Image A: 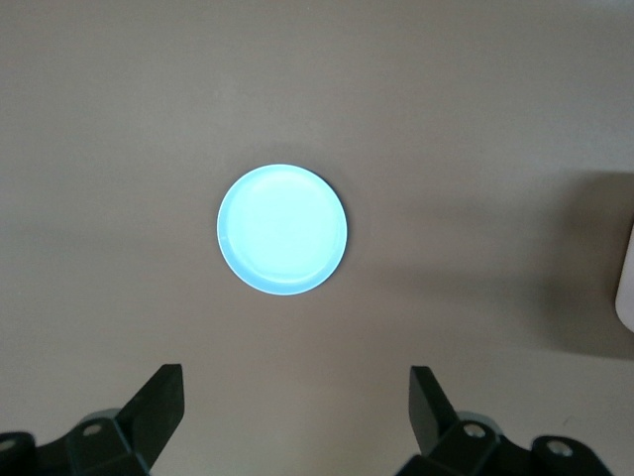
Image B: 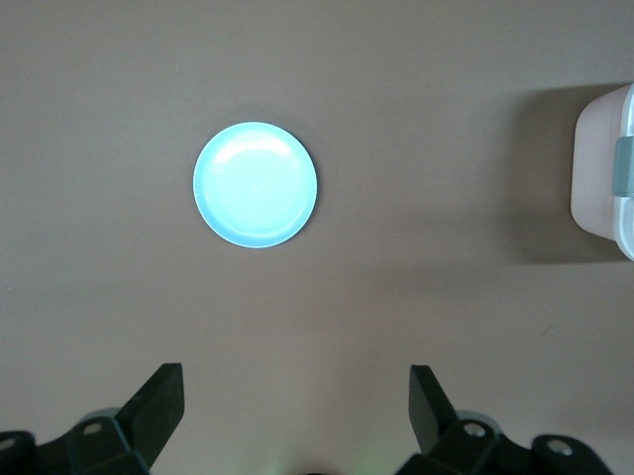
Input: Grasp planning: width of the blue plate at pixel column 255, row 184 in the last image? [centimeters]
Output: About 18.7 cm, judging by the image.
